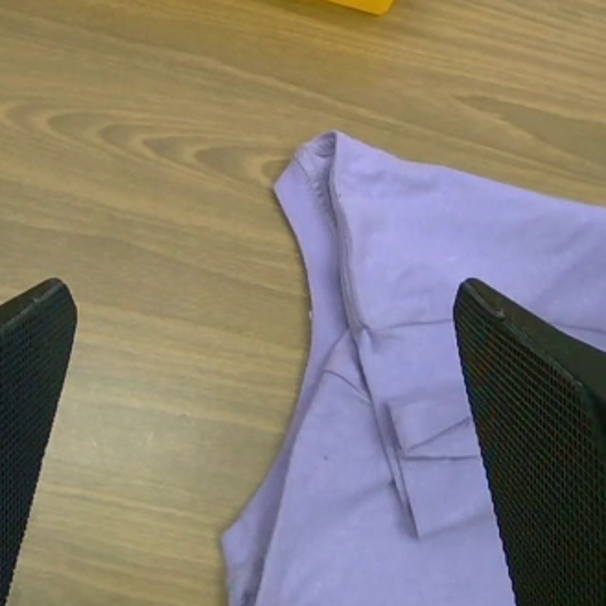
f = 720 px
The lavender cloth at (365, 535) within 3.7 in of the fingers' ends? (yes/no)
No
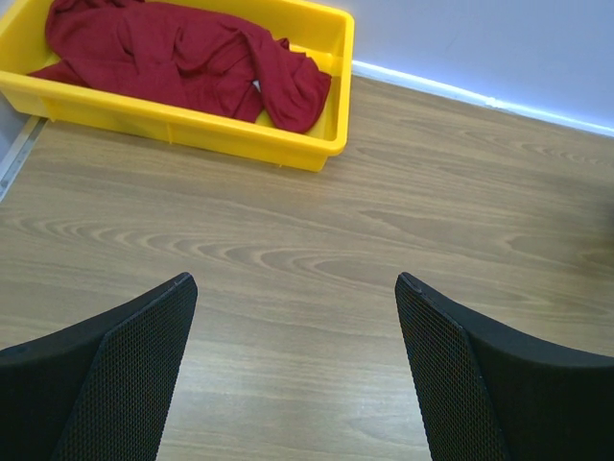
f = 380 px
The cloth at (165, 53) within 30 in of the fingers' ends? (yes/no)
Yes
